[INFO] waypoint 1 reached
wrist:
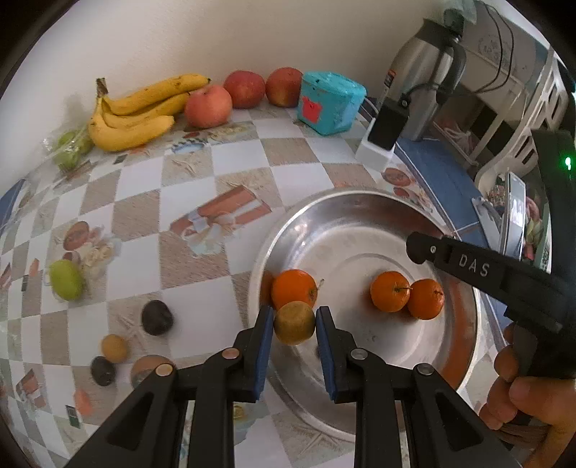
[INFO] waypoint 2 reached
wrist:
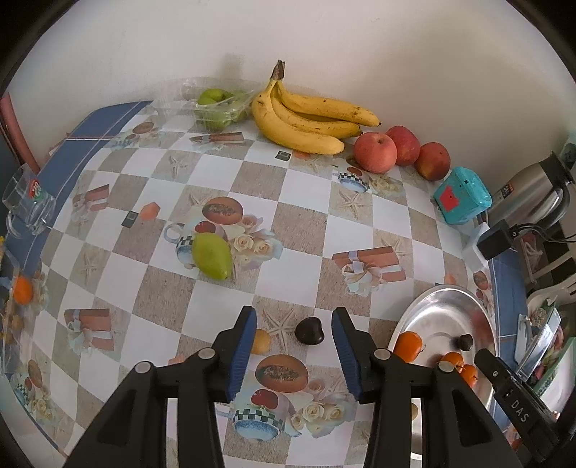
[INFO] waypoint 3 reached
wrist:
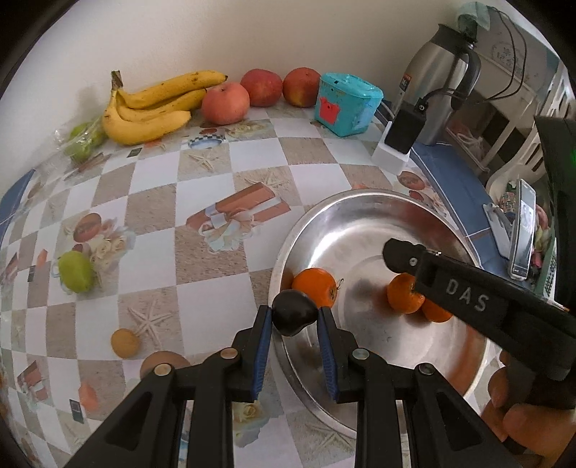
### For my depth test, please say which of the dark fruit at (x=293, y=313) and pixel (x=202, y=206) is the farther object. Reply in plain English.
Farther: pixel (x=202, y=206)

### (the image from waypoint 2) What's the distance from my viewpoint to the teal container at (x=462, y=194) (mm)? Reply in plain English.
About 274 mm from the camera.

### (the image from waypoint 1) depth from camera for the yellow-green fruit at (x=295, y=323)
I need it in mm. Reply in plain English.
That's 116 mm.

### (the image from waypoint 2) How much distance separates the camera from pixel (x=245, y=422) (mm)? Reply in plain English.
168 mm or so.

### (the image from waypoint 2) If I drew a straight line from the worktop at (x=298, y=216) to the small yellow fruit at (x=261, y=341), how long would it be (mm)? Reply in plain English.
Straight line: 157 mm.

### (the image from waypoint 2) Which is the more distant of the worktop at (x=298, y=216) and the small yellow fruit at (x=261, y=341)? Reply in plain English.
I'd go with the worktop.

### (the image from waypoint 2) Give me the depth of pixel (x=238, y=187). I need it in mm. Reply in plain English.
Pixel (x=238, y=187) sits about 280 mm away.

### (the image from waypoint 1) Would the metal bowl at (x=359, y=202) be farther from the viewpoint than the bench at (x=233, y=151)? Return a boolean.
false

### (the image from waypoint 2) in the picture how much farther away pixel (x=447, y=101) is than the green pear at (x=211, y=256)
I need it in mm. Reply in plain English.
Roughly 76 mm farther from the camera.

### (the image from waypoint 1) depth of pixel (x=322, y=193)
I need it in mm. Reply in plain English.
It's roughly 199 mm from the lens.

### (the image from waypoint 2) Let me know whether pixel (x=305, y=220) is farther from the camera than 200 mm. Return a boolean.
true

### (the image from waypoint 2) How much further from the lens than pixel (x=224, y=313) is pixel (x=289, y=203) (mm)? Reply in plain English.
Something like 65 mm.

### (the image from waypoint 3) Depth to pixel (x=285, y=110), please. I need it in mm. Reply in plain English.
I'd estimate 320 mm.

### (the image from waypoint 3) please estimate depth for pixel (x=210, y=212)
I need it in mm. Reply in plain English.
Around 208 mm.

